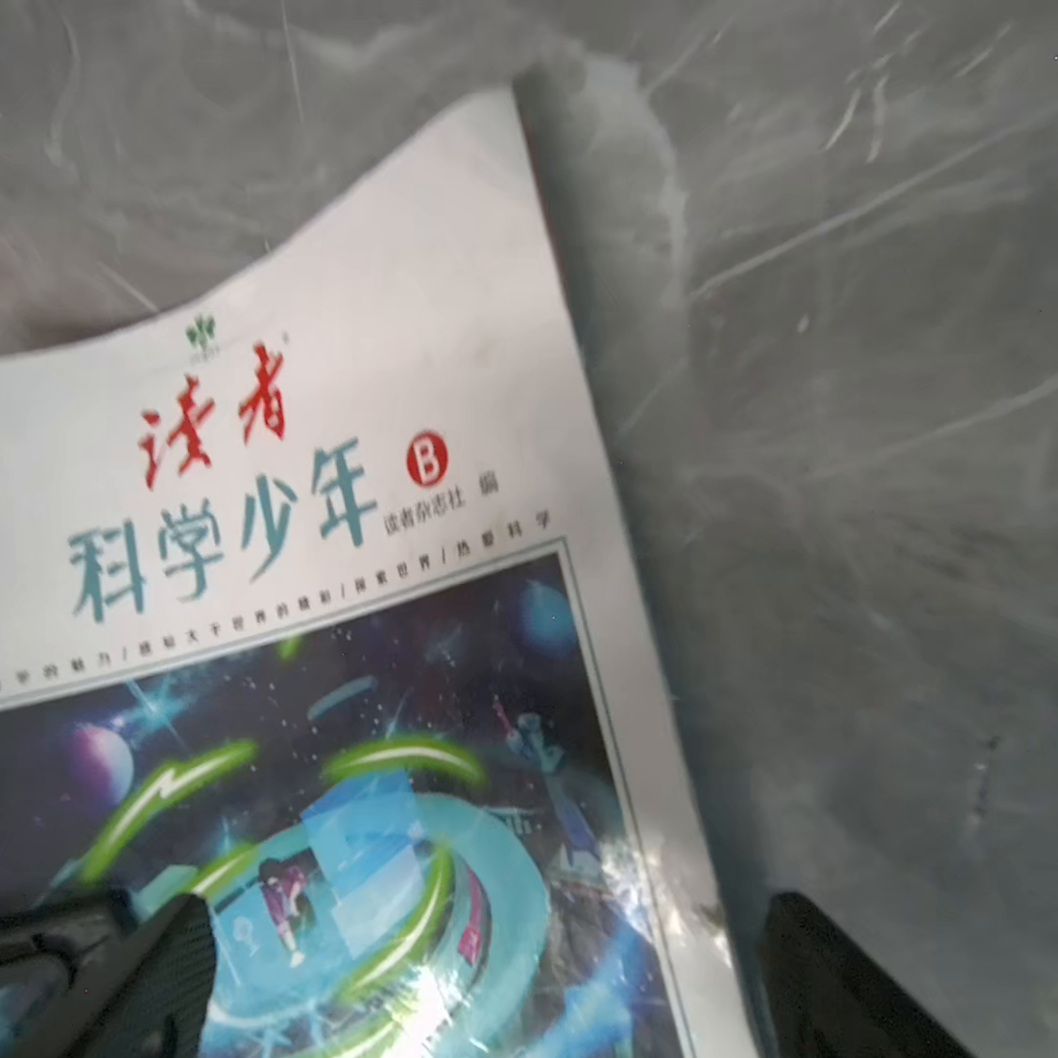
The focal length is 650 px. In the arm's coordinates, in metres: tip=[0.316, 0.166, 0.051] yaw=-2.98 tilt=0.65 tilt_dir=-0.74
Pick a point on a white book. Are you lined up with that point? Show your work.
White book: at (252, 641)
Spot straight below the gripper: (552, 841)
Gap right in the picture ≈ -0.071 m
Gap up in the picture ≈ 0.034 m
Picture right, in the arm's axes = (cos(yaw), sin(yaw)) = (cos(-2.98), sin(-2.98)) = (-0.987, -0.161)
Picture up, in the arm's axes = (-sin(yaw), cos(yaw)) = (0.161, -0.987)
Move = gap right × picture right + gap up × picture up = -0.071 × (-0.987, -0.161) + 0.034 × (0.161, -0.987) = (0.076, -0.022) m
New position = tip + move = (0.316, 0.166) + (0.076, -0.022) = (0.392, 0.144) m
Distance to move = √(0.076² + (-0.022)²) = 0.079 m
Lined up (within 0.02 m)? 0.079 ≥ 0.02, so no
